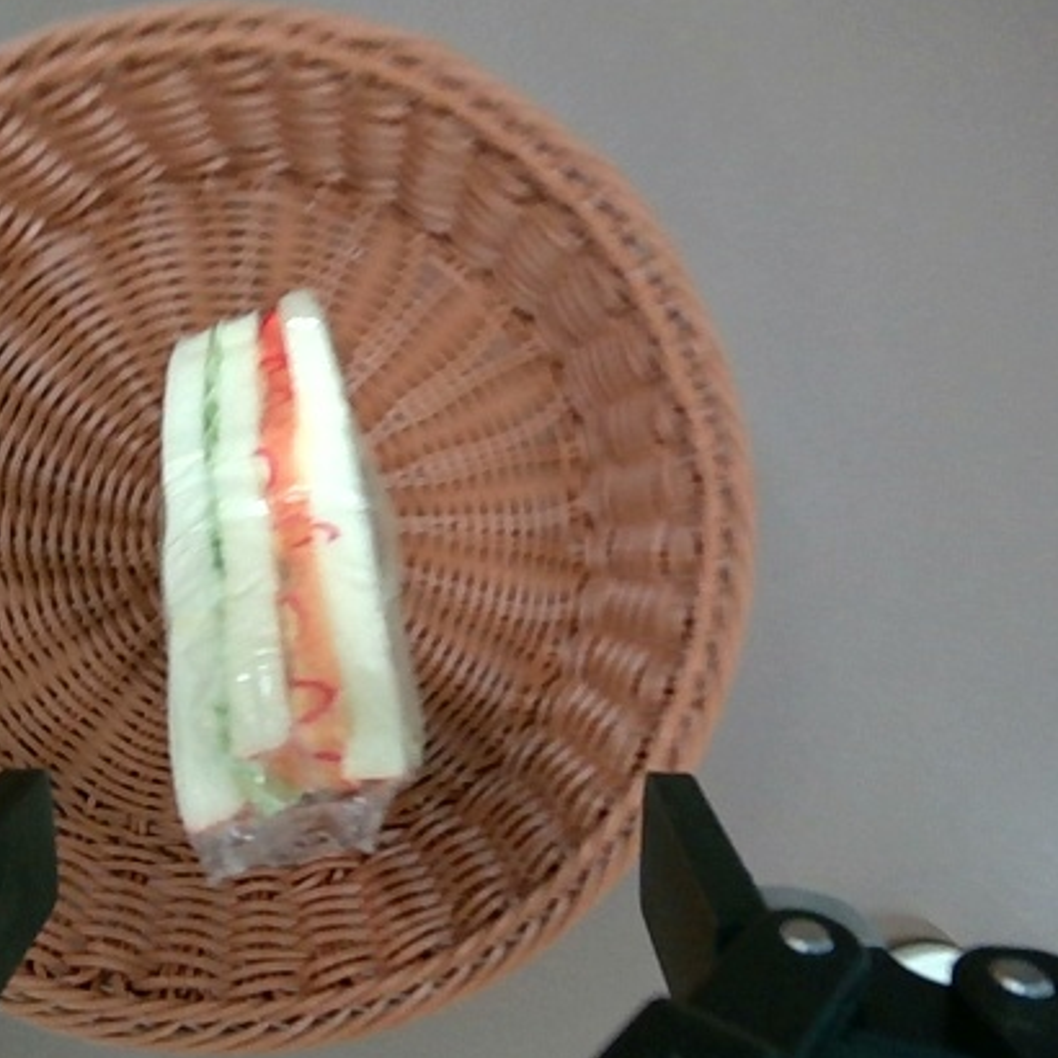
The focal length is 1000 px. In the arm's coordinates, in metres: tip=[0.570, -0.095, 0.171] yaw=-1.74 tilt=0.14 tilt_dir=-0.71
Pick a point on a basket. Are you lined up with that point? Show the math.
Basket: pixel (633, 352)
Spot straight below the gripper: (354, 703)
Error right in the image ≈ 0.082 m
Error up in the image ≈ 0.080 m
Image right, in the arm's axes = (cos(yaw), sin(yaw)) = (cos(-1.74), sin(-1.74)) = (-0.168, -0.986)
Image up, in the arm's axes = (-sin(yaw), cos(yaw)) = (0.986, -0.168)
Move = error right · image right + error up · image up = 0.082 · (-0.168, -0.986) + 0.080 · (0.986, -0.168) = (0.065, -0.094) m
Goal = tip + move = (0.570, -0.095) + (0.065, -0.094) = (0.635, -0.189) m
Distance to move = √(0.065² + (-0.094)²) = 0.114 m
Lined up (within 0.02 m)? 0.114 ≥ 0.02, so no
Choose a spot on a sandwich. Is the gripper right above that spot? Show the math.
Sandwich: pixel (282, 571)
Spot straight below the gripper: (354, 703)
Error right in the image ≈ -0.017 m
Error up in the image ≈ 0.027 m
Image right, in the arm's axes = (cos(yaw), sin(yaw)) = (cos(-1.74), sin(-1.74)) = (-0.168, -0.986)
Image up, in the arm's axes = (-sin(yaw), cos(yaw)) = (0.986, -0.168)
Move = error right · image right + error up · image up = -0.017 · (-0.168, -0.986) + 0.027 · (0.986, -0.168) = (0.029, 0.012) m
Goal = tip + move = (0.570, -0.095) + (0.029, 0.012) = (0.599, -0.083) m
Distance to move = √(0.029² + 0.012²) = 0.031 m
Lined up (within 0.02 m)? 0.031 ≥ 0.02, so no
